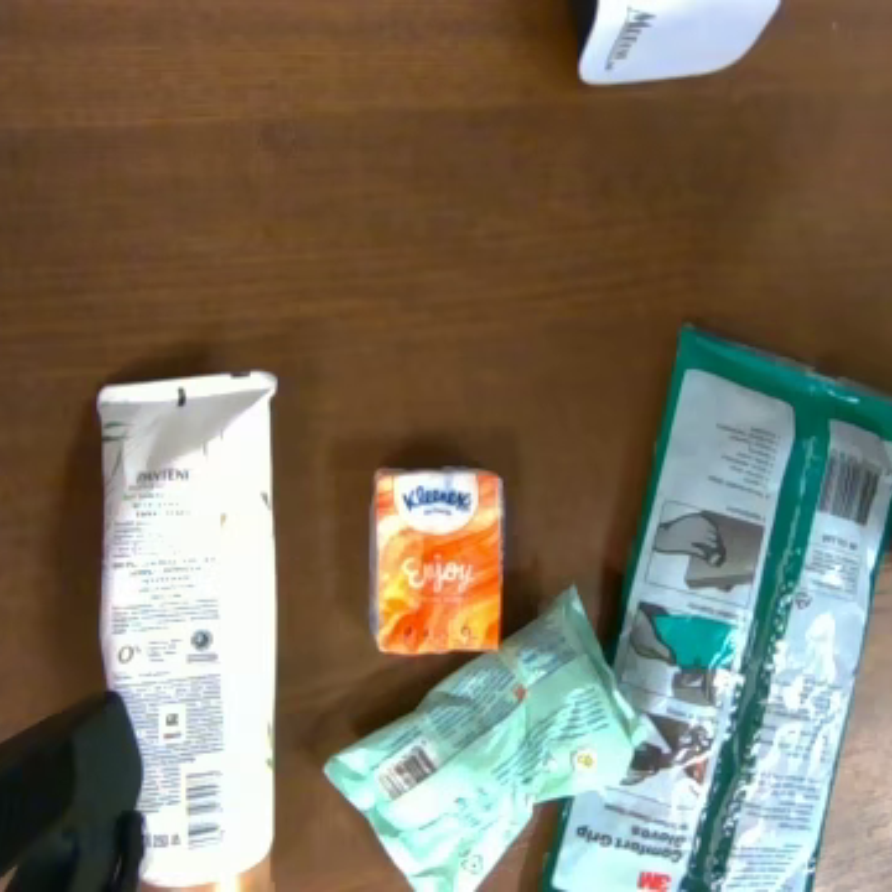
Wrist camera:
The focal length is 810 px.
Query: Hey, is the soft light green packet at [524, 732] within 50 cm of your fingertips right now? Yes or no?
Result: Yes.
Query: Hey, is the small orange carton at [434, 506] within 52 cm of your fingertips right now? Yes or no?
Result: Yes.
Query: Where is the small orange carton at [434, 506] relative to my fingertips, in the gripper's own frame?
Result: Left 4.3 cm; down 9.6 cm; forward 21.8 cm.
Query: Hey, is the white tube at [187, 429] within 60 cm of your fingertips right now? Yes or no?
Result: Yes.
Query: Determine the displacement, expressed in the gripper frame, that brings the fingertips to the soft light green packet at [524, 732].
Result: Left 0.6 cm; down 17.9 cm; forward 17.5 cm.
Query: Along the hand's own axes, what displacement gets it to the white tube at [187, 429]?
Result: Left 13.6 cm; down 5.8 cm; forward 21.0 cm.
